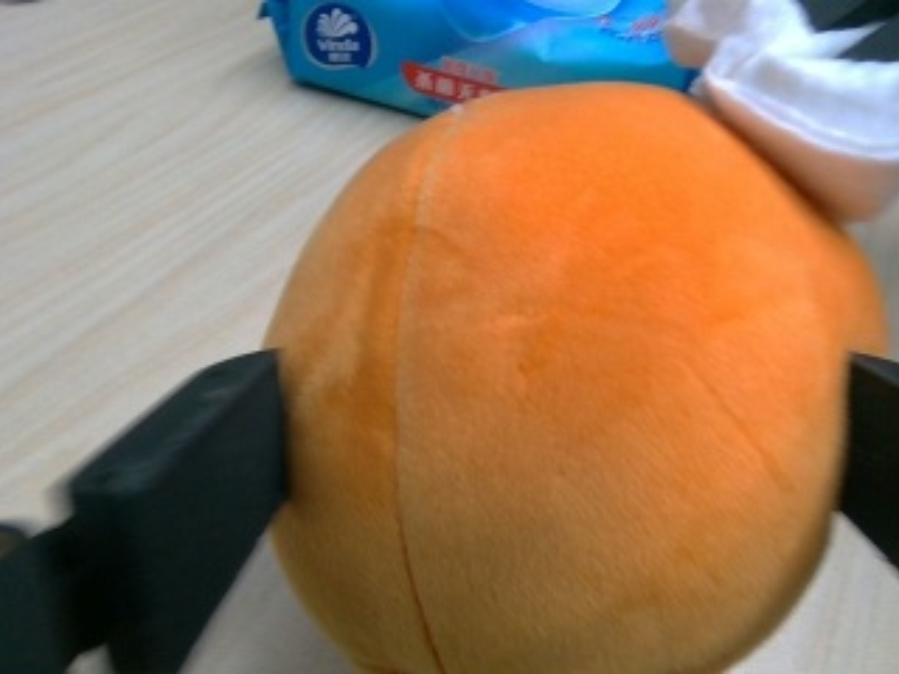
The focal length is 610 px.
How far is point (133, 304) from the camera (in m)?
0.20
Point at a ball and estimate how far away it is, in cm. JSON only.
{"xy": [566, 380], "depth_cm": 7.0}
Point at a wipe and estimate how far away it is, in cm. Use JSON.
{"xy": [847, 108], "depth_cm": 9.3}
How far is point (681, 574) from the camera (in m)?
0.07
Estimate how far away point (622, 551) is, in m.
0.07
